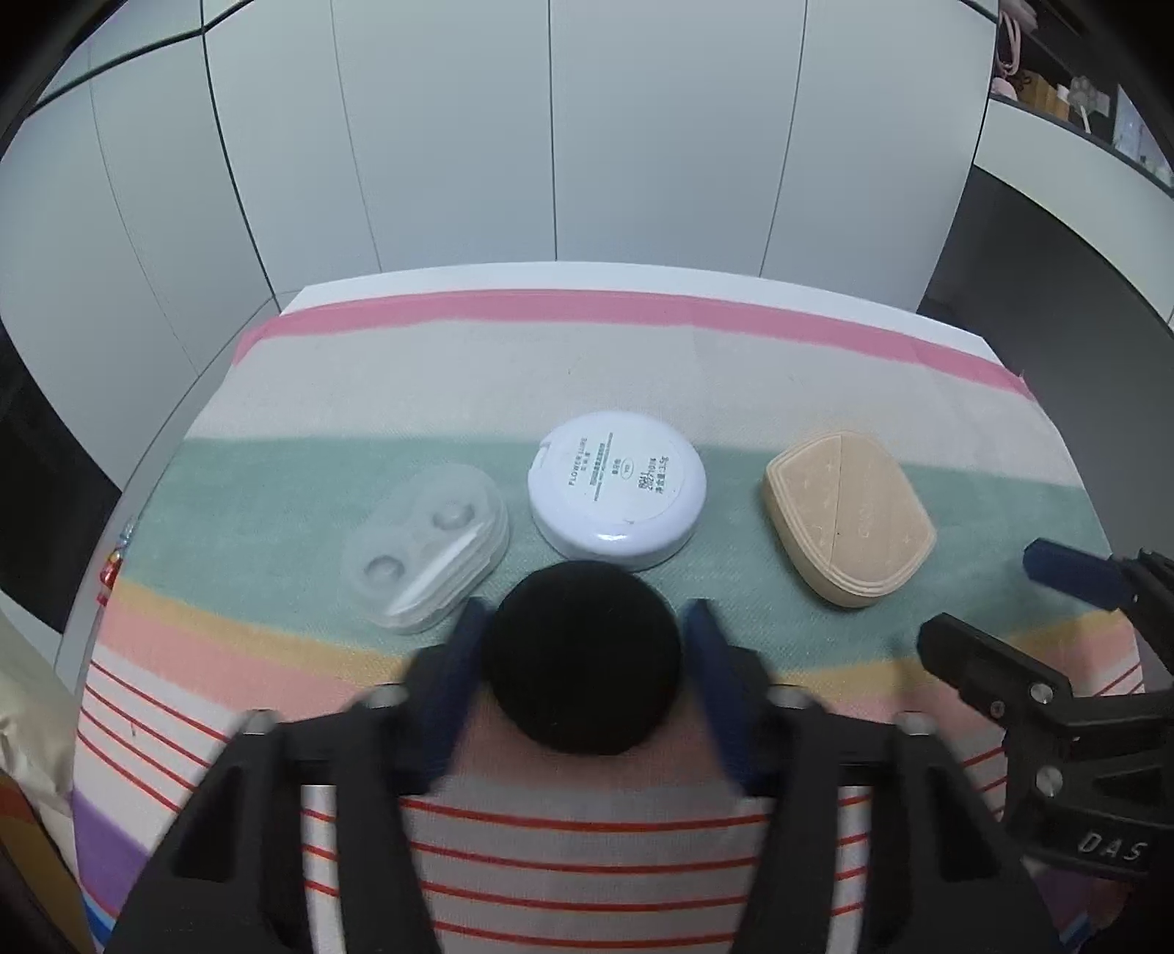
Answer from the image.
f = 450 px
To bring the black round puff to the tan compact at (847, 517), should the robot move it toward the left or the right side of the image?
right

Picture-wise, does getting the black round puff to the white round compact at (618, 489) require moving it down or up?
up

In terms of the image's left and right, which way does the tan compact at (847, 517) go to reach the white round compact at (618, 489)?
left

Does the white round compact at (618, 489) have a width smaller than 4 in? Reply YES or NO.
YES

